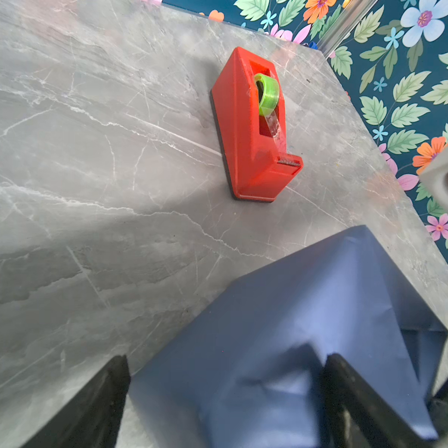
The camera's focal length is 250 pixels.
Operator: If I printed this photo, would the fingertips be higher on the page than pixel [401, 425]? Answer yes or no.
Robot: Yes.
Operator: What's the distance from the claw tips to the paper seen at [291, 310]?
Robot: Roughly 3.4 cm.
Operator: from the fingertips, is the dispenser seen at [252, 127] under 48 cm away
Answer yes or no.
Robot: Yes
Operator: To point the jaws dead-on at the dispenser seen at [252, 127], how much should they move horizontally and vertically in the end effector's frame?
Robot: 2.9 cm right, then 5.6 cm up.
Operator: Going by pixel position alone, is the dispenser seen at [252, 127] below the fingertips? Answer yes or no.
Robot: No.
